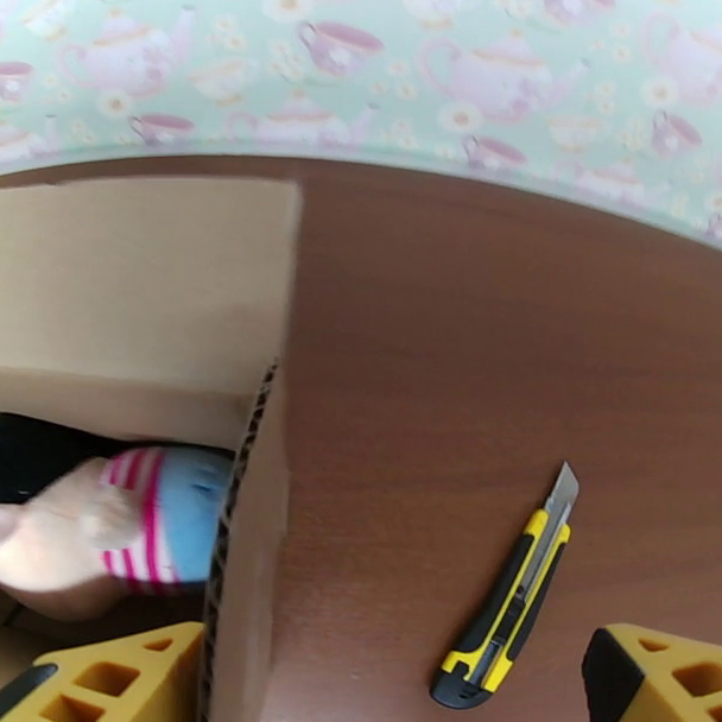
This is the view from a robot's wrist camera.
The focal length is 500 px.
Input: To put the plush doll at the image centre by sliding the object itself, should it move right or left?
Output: right
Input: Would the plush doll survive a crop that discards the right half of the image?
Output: yes
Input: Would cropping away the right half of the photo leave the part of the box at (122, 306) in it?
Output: yes
